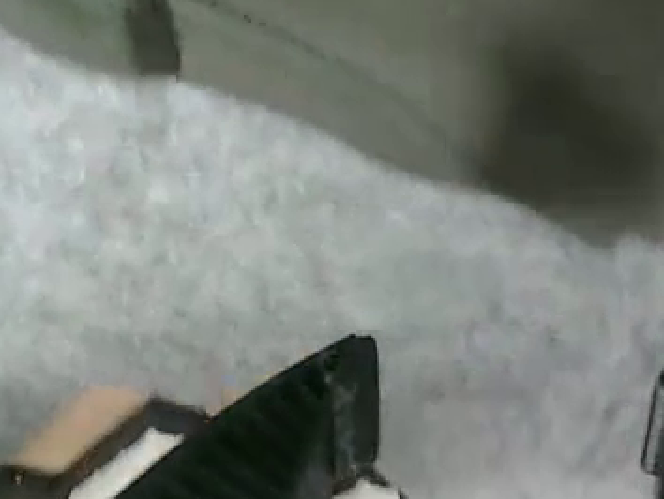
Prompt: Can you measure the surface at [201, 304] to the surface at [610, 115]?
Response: 9.8 cm.

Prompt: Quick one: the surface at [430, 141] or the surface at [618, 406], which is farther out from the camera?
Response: The surface at [618, 406].

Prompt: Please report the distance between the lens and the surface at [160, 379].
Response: 21.2 cm.

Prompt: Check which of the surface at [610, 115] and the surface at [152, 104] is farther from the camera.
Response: The surface at [152, 104].

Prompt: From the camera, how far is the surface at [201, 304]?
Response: 19.0 cm.

